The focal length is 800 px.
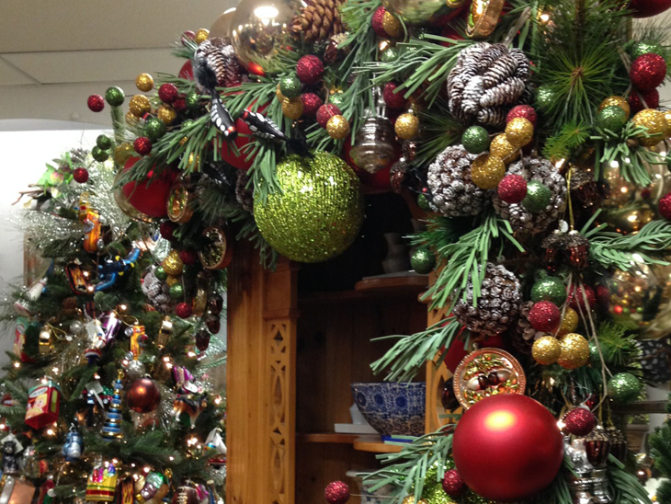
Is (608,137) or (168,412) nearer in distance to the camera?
(608,137)

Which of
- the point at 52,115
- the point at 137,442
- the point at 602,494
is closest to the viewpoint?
the point at 602,494

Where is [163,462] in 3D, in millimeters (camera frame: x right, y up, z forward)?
(-551, -671, 2567)

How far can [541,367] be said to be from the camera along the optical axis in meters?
1.03

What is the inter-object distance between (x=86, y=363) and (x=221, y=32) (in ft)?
4.87

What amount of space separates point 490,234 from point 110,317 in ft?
5.93

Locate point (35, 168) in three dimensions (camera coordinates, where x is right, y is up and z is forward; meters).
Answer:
(-1.42, 0.39, 3.83)

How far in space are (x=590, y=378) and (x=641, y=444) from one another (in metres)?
0.20

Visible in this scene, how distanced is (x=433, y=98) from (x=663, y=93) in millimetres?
1676

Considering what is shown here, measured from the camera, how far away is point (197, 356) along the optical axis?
2868 mm

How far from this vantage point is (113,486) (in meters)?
2.33

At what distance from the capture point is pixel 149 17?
2563mm

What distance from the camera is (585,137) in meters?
0.98

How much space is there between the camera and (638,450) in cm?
110

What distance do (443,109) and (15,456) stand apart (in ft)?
7.03

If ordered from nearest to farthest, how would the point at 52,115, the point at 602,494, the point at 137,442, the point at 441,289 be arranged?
the point at 602,494 < the point at 441,289 < the point at 137,442 < the point at 52,115

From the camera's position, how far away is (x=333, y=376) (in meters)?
1.76

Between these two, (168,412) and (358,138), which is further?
(168,412)

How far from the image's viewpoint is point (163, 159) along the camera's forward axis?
149 cm

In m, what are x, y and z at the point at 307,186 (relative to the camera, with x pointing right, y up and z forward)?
(-0.04, 0.10, 1.27)

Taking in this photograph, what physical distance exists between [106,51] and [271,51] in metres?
1.72

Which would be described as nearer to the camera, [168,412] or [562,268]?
[562,268]

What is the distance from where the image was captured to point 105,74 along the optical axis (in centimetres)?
304
